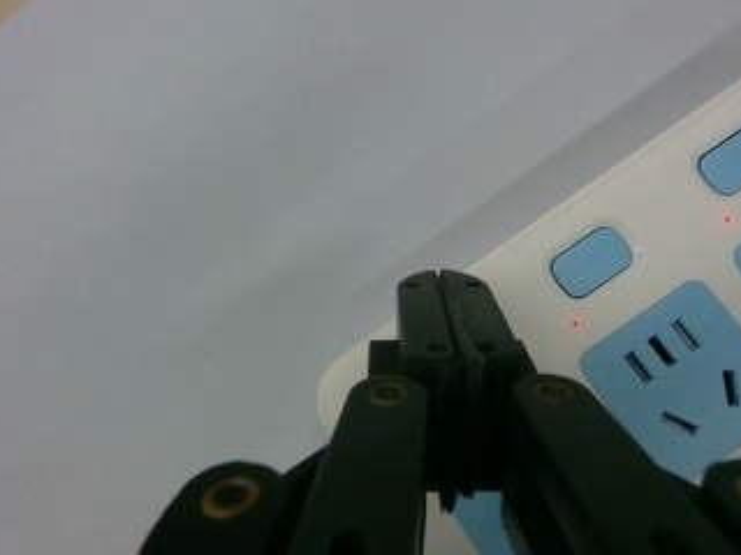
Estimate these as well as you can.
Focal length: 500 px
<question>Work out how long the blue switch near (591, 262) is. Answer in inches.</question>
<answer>around 0.7 in</answer>
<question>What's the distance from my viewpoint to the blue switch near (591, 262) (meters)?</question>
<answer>around 0.118 m</answer>
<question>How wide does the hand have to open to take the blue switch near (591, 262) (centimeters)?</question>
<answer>around 1.1 cm</answer>
